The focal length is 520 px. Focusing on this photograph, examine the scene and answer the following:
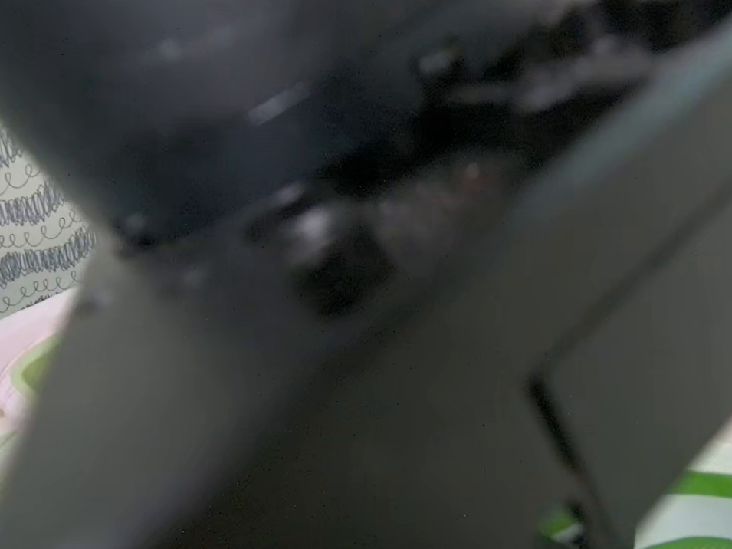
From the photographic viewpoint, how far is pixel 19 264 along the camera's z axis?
60.0 centimetres

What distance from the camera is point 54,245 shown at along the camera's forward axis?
2.000 feet

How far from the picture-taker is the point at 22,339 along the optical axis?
0.55 m

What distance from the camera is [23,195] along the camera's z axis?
575 mm

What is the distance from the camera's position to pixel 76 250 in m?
0.62

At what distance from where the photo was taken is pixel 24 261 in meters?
0.60
